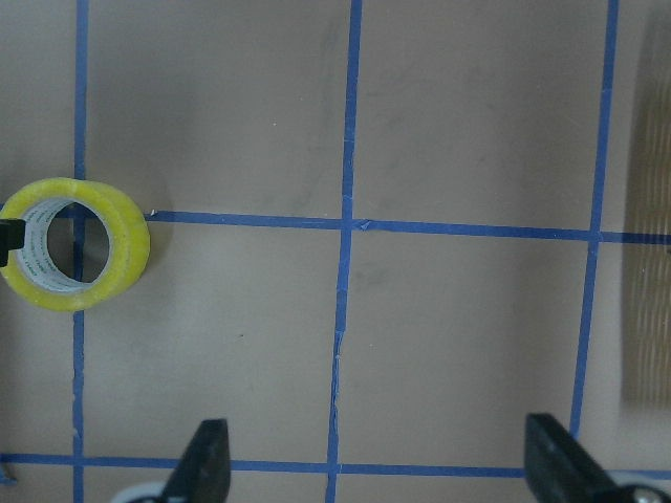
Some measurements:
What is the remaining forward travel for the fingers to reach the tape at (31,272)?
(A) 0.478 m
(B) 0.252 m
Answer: (B) 0.252 m
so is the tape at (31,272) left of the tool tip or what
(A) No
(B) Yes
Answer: (B) Yes
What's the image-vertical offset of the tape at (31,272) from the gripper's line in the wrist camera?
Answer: Up: 0.017 m
